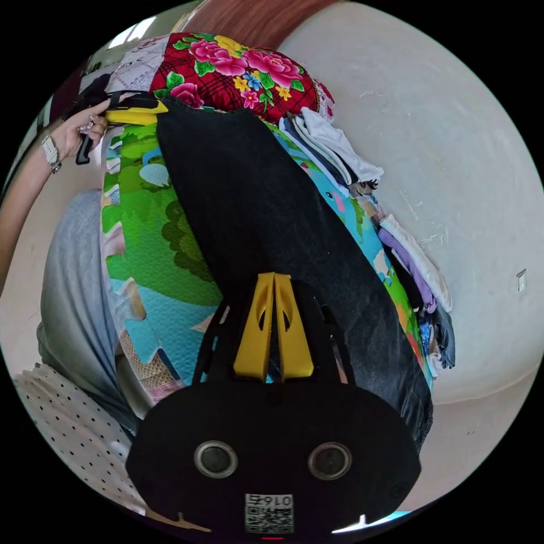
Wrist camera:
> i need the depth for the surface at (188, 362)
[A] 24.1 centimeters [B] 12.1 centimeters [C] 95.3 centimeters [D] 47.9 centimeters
B
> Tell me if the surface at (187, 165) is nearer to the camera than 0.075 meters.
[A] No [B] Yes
A
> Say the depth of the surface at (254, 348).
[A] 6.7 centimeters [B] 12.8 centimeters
A
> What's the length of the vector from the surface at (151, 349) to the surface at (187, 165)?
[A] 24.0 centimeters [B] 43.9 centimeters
A
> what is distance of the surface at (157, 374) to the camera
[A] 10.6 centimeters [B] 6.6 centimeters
A
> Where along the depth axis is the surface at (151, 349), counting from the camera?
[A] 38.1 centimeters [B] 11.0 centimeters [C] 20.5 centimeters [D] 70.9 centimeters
B
